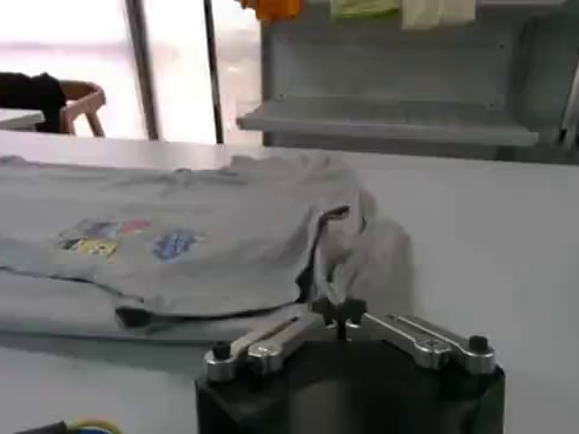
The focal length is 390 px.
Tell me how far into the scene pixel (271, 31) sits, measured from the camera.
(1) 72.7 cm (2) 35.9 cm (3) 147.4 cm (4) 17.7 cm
(3) 147.4 cm
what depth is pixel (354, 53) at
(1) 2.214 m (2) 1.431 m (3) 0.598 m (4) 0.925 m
(2) 1.431 m
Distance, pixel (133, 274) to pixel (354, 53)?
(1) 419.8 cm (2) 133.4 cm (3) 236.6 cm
(2) 133.4 cm
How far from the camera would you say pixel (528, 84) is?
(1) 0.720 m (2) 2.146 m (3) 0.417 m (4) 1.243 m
(4) 1.243 m
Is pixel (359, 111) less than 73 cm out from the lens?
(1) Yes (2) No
(2) No
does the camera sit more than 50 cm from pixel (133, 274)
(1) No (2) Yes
(1) No
